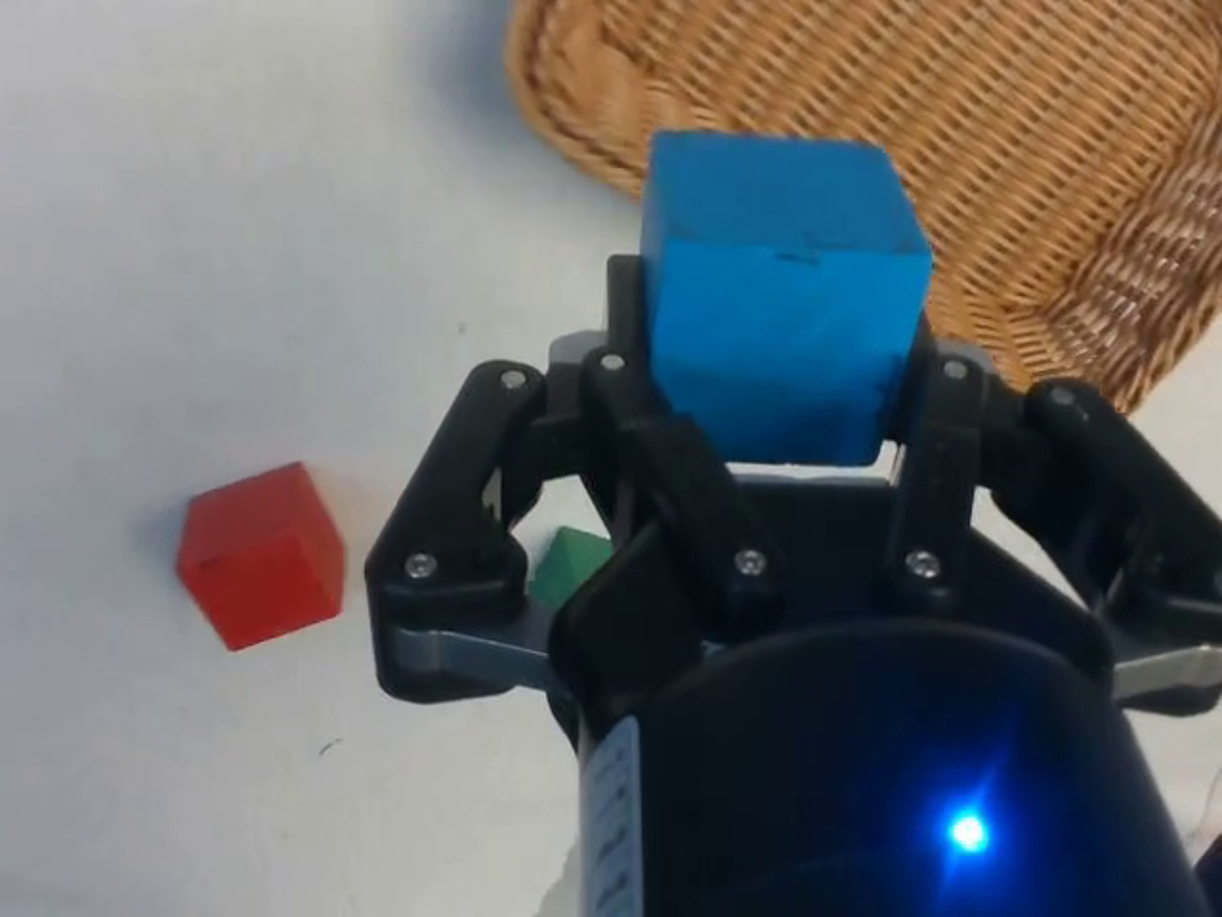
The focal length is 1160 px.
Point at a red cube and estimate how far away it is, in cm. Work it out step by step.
Position in the image: (260, 553)
Edge pixels: (183, 584), (337, 532)
Apparent size = √((337 − 183)² + (584 − 532)²) = 163 px
Real size ≈ 6.9 cm
Distance = focal length × real size ÷ apparent size = 1160 × 6.9 ÷ 163 = 49.1 cm
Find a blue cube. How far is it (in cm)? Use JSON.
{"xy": [787, 319], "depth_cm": 18.2}
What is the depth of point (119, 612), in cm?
52.7
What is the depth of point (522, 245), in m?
0.457
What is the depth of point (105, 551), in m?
0.508
